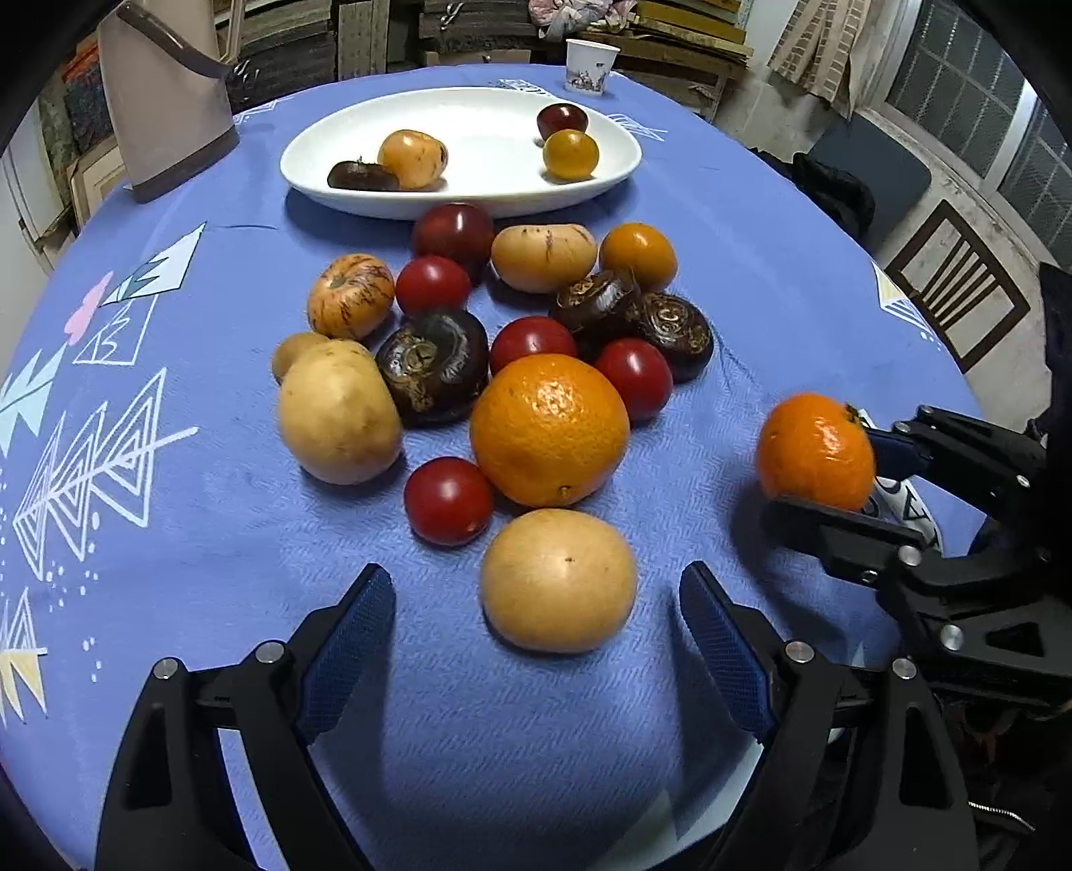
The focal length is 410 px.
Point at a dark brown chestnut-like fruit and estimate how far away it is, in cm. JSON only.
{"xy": [433, 361], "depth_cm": 13.8}
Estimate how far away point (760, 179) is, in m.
0.322
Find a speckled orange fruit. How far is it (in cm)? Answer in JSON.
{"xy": [549, 425], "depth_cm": 10.7}
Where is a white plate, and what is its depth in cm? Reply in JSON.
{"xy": [486, 128], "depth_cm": 27.6}
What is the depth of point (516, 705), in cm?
10.8
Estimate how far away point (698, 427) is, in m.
0.162
